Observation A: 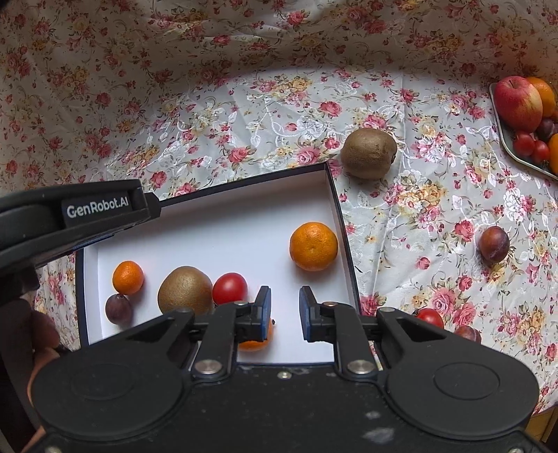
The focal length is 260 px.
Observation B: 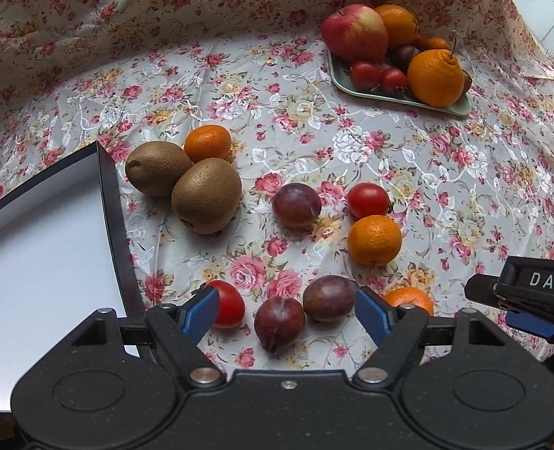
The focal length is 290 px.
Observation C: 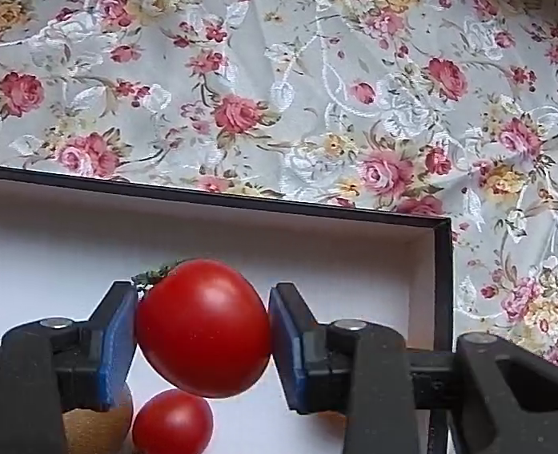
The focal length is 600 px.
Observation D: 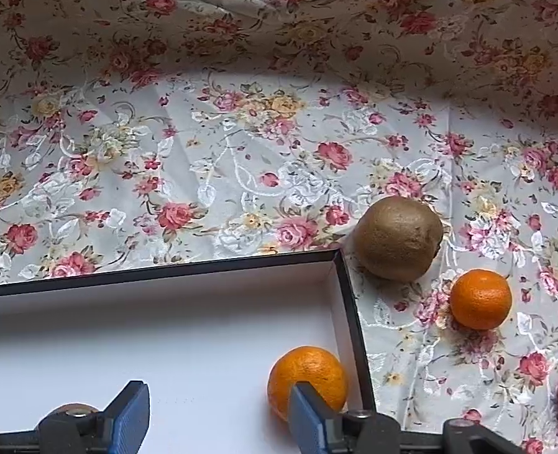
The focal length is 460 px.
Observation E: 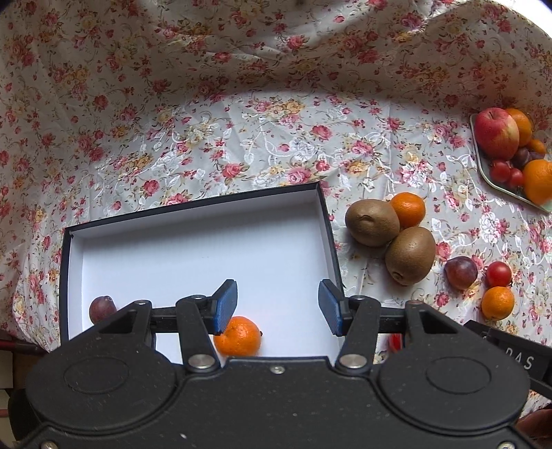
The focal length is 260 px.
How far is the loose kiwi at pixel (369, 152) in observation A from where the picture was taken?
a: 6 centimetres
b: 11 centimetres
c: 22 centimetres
c
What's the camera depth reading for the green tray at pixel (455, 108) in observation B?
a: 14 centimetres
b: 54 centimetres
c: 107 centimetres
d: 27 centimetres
d
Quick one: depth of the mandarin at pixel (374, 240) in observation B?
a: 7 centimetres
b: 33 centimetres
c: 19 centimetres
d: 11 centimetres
c
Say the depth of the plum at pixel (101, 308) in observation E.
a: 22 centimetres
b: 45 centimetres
a
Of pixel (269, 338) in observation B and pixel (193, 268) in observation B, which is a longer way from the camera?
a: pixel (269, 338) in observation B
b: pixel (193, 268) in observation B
b
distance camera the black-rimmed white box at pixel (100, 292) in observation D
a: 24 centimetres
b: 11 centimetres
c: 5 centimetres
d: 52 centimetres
a
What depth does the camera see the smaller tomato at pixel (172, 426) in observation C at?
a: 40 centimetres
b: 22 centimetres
b
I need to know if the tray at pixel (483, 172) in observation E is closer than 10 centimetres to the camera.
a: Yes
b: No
b
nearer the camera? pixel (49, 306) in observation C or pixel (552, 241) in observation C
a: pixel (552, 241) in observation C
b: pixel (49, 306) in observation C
b
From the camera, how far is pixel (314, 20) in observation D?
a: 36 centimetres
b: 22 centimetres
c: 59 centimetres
a
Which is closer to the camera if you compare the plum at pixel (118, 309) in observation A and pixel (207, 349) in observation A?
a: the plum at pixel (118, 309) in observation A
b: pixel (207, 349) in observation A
b
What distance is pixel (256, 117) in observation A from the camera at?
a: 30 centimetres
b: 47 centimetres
a
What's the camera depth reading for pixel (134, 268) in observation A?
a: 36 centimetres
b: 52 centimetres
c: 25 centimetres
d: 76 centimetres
c
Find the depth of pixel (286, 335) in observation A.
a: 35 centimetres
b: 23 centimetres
b
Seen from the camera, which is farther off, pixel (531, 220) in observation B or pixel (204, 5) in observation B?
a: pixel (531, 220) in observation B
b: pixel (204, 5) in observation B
b
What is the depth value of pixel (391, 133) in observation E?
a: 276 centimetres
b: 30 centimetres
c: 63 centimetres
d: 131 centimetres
b
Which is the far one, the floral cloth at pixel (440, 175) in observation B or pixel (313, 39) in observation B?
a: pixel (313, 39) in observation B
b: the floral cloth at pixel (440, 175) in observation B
a
